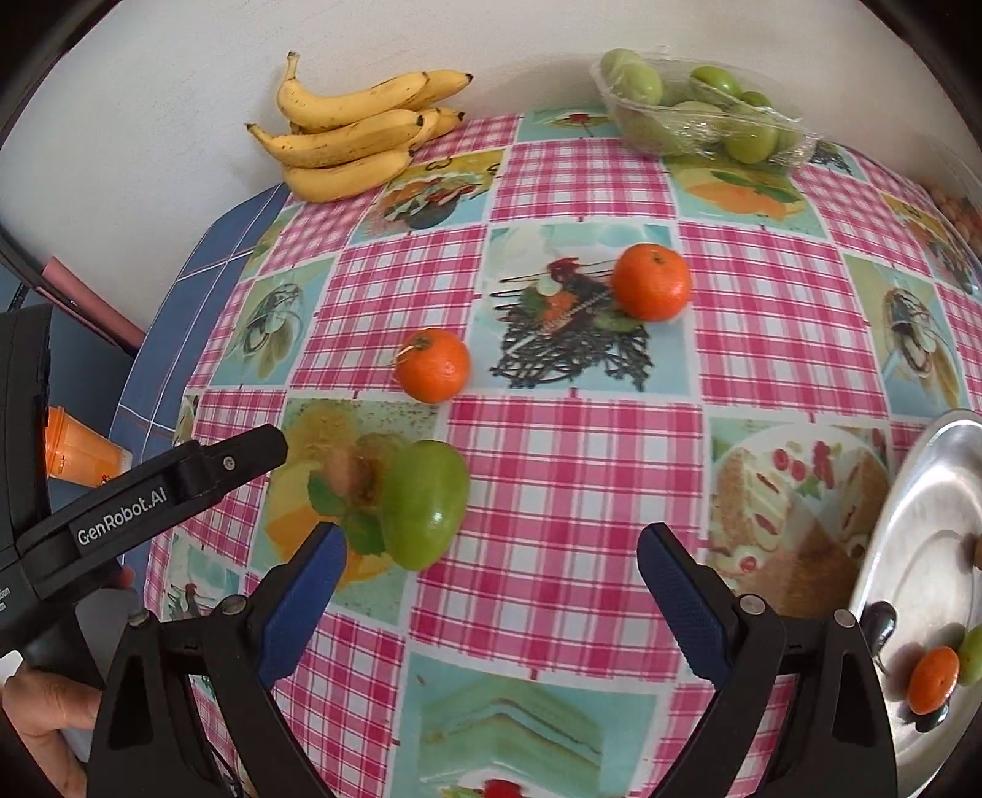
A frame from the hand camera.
Q1. Suppose the tangerine located at (x=649, y=281) gets bumped rightward in the photo. Does that move it toward the centre? Format: JSON
A1. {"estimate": "no"}

Q2. Which side of the frame, right or left, is free of the tangerine located at (x=649, y=281)? Format: JSON
A2. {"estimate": "left"}

